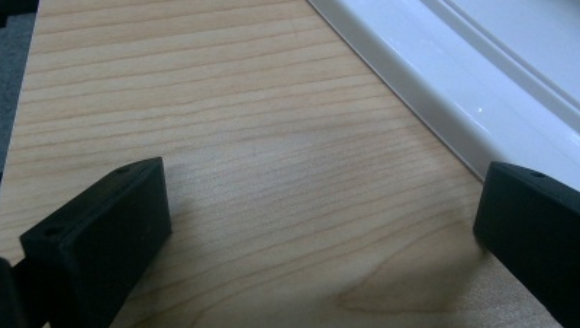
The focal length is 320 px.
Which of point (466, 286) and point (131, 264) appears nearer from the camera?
point (131, 264)

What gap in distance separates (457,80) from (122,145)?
0.128 metres

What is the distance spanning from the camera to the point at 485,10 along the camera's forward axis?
136 millimetres

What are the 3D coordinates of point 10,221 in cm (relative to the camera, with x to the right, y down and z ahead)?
(-8.9, 1.8, 10.1)

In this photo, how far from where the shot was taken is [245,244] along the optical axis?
98 millimetres

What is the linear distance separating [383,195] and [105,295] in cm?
8.1

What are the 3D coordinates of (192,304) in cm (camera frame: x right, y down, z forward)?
(-2.8, 4.1, 9.2)

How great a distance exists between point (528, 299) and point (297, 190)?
0.249 ft

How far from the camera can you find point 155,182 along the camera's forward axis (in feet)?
0.260

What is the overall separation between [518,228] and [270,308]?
0.067 m

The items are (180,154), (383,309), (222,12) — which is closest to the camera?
(383,309)

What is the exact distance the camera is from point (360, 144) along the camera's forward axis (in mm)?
112

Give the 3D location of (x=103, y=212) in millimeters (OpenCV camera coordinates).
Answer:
(-37, 10, 63)

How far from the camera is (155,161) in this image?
8.1cm

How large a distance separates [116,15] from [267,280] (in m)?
0.130

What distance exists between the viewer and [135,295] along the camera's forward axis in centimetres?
9.2

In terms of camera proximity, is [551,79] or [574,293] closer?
[574,293]

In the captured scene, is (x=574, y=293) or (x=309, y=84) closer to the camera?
(x=574, y=293)

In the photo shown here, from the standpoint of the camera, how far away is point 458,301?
0.091 meters

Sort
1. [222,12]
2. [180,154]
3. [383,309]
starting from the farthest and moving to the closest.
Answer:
[222,12] → [180,154] → [383,309]

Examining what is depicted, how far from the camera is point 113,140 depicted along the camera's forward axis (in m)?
0.113

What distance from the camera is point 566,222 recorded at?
0.061 m

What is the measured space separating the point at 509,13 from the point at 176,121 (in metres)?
0.148
